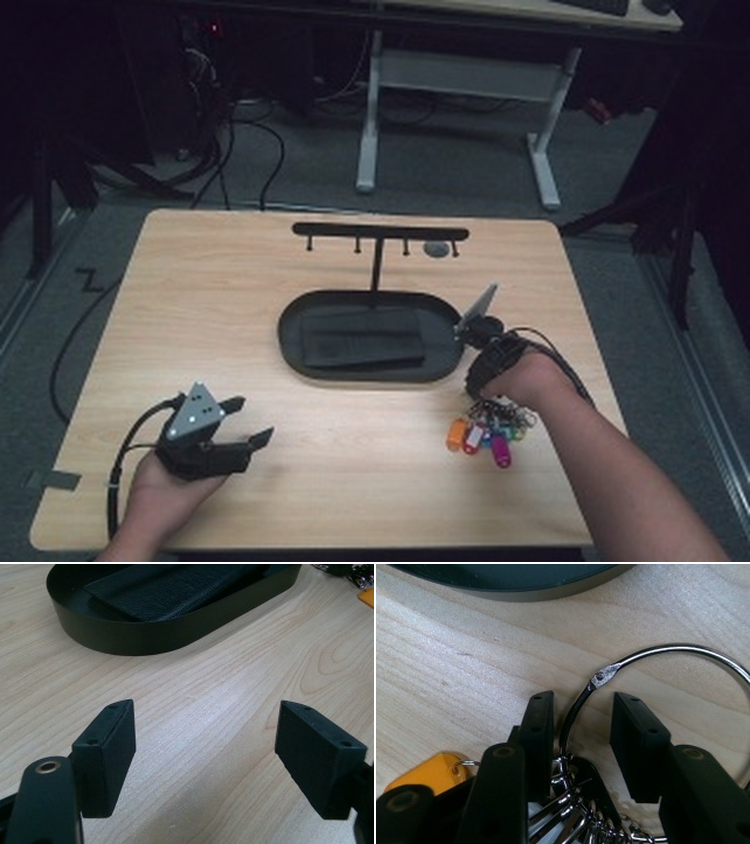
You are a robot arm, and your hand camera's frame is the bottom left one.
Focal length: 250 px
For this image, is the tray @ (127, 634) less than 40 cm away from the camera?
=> Yes.
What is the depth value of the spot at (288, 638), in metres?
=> Approximately 0.228 m.
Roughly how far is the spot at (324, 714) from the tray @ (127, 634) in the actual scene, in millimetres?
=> Approximately 150 mm.
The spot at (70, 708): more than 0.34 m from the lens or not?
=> No.
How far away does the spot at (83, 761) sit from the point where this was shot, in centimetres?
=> Approximately 6.9 cm.
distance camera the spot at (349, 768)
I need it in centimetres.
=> Approximately 6.9 cm.
